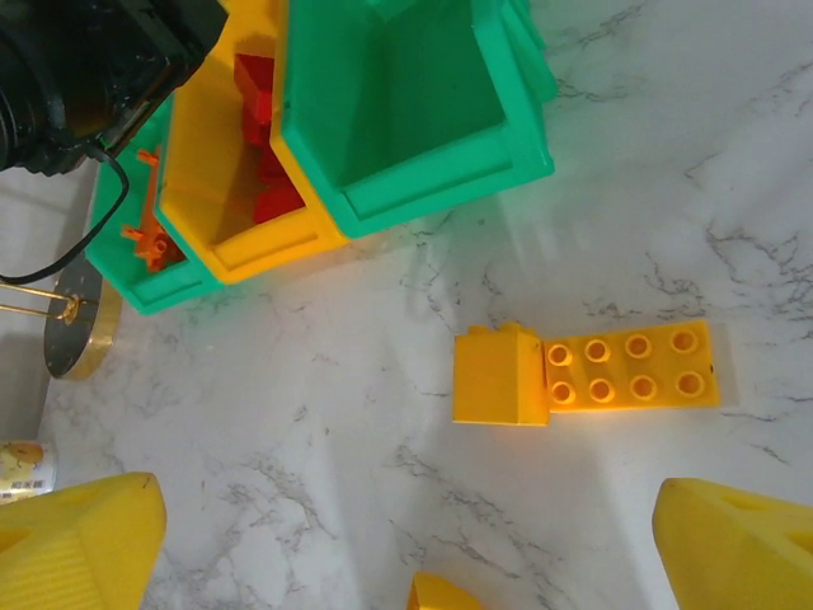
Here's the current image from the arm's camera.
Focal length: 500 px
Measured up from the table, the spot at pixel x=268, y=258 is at 3 centimetres.
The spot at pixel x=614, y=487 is 0 centimetres above the table.
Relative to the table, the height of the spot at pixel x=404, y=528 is 0 centimetres.
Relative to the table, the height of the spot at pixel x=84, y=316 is 2 centimetres.
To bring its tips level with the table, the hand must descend 14 centimetres.
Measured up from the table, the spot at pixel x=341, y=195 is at 5 centimetres.
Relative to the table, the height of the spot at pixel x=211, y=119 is 5 centimetres.
